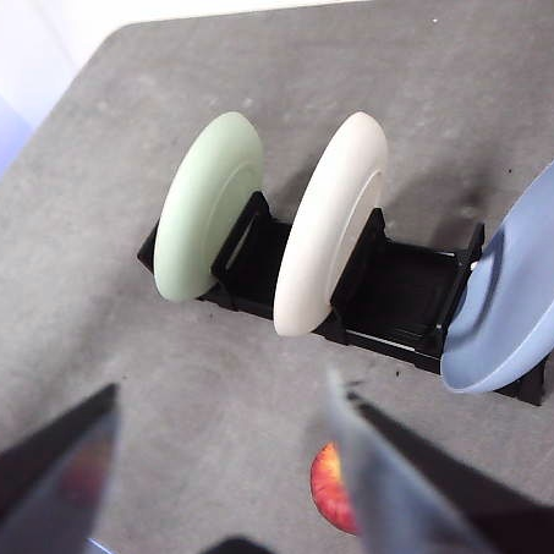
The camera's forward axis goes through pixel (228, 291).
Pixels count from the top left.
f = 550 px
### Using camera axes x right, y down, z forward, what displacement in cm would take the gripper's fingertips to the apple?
(7.5, 12.3, 27.5)

